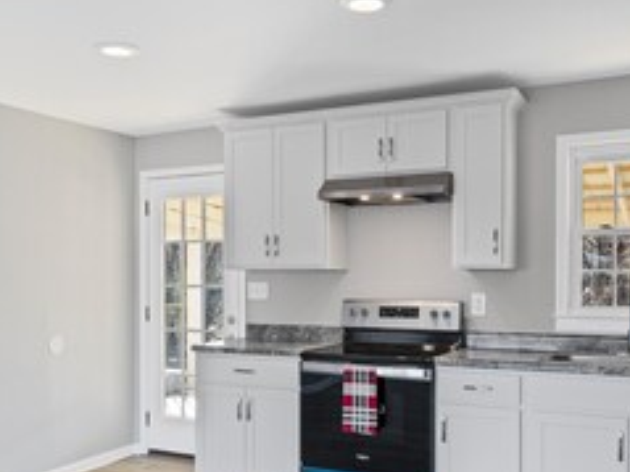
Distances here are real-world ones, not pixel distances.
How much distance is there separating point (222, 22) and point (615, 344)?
2.61 metres

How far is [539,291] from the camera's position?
4052mm

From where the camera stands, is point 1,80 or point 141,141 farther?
point 141,141

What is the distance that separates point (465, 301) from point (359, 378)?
0.83m

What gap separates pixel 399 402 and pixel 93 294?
2470mm

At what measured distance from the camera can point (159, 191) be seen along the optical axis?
17.9 feet

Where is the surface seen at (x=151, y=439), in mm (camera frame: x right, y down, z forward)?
(-1234, 1551, 5413)

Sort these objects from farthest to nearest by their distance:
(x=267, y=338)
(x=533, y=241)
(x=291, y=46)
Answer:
(x=267, y=338) → (x=533, y=241) → (x=291, y=46)

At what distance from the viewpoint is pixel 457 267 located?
4178 millimetres

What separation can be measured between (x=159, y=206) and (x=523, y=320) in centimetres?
283

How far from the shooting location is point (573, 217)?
402cm

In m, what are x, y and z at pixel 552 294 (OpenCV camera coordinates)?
(1.34, 0.33, 4.01)

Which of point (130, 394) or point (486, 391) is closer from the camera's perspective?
point (486, 391)

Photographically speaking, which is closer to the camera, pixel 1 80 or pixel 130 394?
pixel 1 80

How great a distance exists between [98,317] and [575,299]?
3244 millimetres

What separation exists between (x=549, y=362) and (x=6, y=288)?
3.24 m

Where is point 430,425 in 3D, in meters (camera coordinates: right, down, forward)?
(0.61, 1.00, 3.71)

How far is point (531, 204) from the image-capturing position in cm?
410

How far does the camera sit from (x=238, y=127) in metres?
4.66

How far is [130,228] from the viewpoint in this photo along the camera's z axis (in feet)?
18.0

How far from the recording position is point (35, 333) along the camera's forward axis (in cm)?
468

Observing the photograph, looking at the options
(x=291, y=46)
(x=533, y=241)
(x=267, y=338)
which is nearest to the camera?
(x=291, y=46)

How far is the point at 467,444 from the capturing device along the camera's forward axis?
3.62 metres
